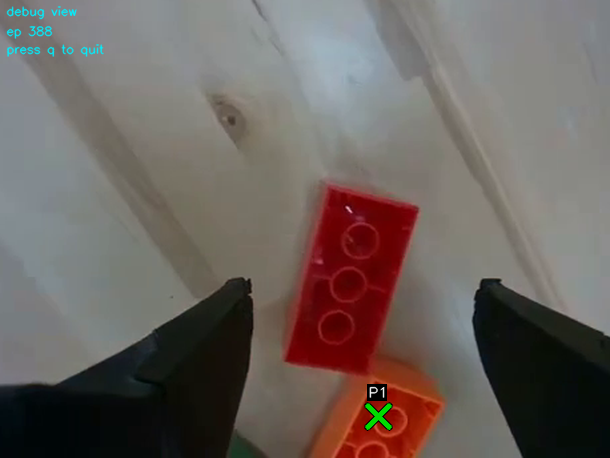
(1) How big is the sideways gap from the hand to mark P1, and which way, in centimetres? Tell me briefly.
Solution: Around 1.0 cm right.
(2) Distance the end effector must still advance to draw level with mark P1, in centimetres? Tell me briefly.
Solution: 3.1 cm or so.
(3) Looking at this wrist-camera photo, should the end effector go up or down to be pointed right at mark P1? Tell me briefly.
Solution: Head down to aim at mark P1.
